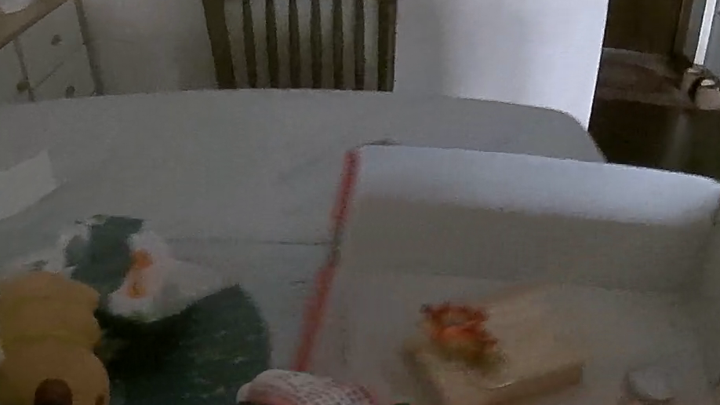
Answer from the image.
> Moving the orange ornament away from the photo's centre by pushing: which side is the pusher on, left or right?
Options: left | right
left
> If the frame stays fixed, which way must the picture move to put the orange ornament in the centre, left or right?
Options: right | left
left
